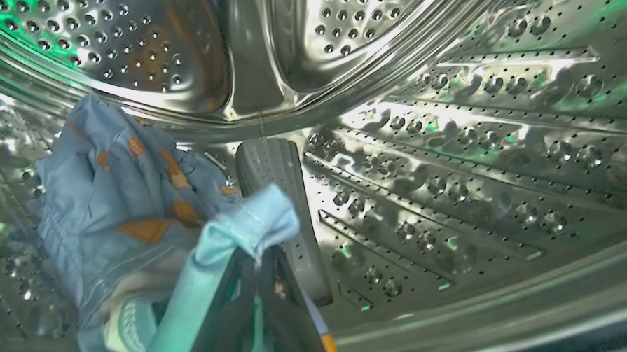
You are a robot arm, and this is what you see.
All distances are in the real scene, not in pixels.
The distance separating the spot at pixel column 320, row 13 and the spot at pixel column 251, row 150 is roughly 134 millimeters.
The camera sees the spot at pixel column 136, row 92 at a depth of 324 millimeters.
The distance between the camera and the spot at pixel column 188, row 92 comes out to 337 millimeters.
